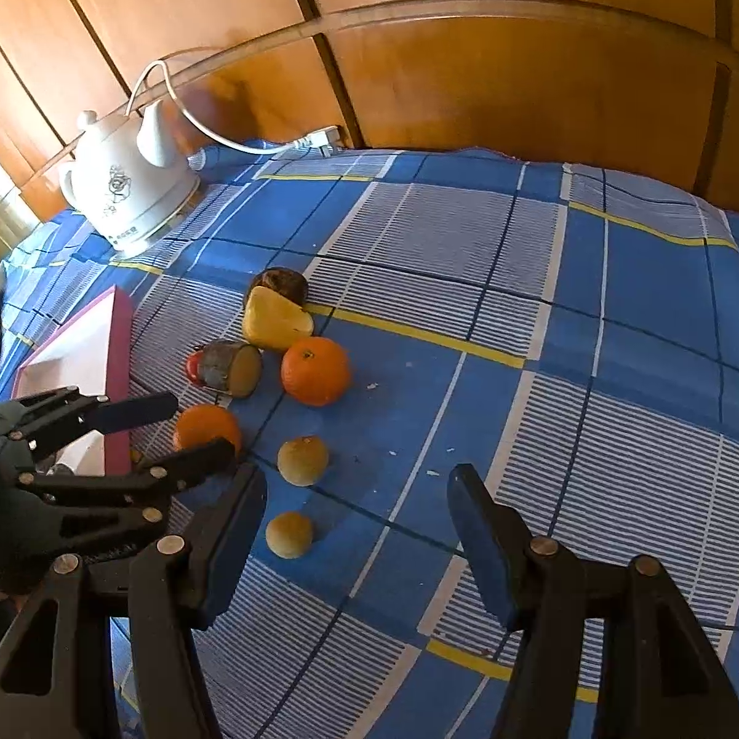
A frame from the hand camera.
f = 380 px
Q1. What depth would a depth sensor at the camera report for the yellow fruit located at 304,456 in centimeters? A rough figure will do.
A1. Approx. 19 centimeters.

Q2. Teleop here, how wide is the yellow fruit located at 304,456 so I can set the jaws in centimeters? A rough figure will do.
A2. Approx. 3 centimeters.

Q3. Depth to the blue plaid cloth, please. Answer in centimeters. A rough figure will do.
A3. Approx. 17 centimeters.

